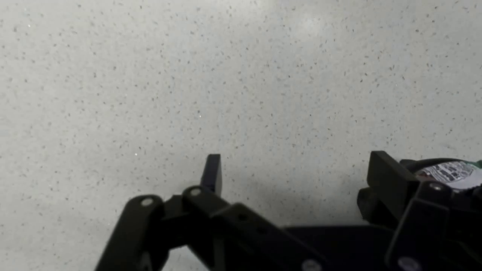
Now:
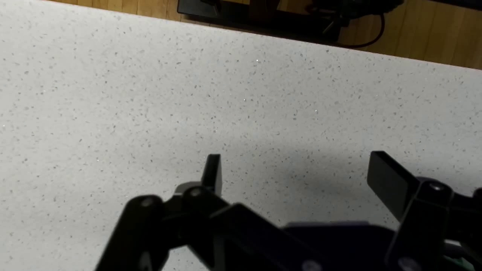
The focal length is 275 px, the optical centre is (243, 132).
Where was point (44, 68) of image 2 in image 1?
out of view
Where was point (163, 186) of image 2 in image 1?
[149, 43]
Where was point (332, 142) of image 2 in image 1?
[351, 34]
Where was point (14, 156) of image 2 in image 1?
out of view
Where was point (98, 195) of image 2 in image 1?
[69, 36]
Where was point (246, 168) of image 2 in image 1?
[248, 43]
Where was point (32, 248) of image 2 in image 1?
out of view
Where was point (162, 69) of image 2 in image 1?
out of view
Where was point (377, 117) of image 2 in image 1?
[407, 16]
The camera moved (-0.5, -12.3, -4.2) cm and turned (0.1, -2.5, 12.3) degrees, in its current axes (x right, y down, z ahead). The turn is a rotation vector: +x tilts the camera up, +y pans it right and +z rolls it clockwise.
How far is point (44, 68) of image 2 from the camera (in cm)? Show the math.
In image 1: out of view, so can't triangulate
Depth by eye ~ 28.1 cm
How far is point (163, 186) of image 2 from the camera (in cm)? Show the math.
In image 1: (149, 43)
Lens distortion: small
With the camera's turn undone = (149, 43) rotated by (-0.1, 2.5, -12.3) degrees = (146, 65)
Parallax in y = 65 - 186 = -121 px
Pixels from centre = 65 - 132 = -67 px
Depth = (focal length * move down - pixels from centre * move ahead) / parallax = (275 * (-12.3) - (-67) * (-4.2)) / (-121) = (-3382.5 - 281.4) / (-121) = -3663.9 / (-121) = 30.3 cm
